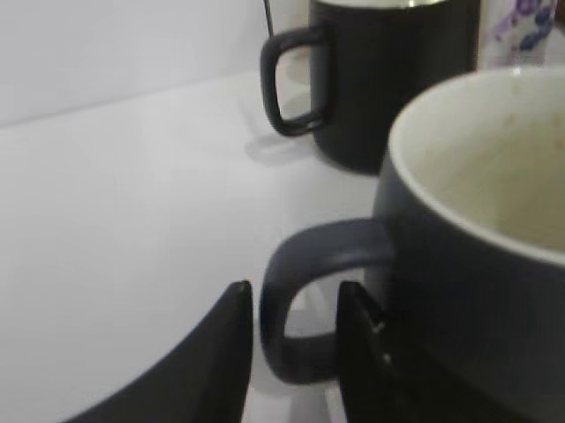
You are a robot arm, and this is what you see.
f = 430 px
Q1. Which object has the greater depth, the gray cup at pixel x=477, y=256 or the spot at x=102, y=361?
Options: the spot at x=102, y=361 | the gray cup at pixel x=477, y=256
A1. the spot at x=102, y=361

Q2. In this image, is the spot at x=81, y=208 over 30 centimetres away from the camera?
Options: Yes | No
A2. No

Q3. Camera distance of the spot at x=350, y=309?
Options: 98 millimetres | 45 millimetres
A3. 98 millimetres

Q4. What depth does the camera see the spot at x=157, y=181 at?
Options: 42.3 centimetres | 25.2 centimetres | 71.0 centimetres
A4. 25.2 centimetres

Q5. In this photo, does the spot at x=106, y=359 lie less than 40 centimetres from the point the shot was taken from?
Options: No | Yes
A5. Yes

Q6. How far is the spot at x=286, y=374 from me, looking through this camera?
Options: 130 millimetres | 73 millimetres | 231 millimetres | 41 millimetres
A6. 130 millimetres

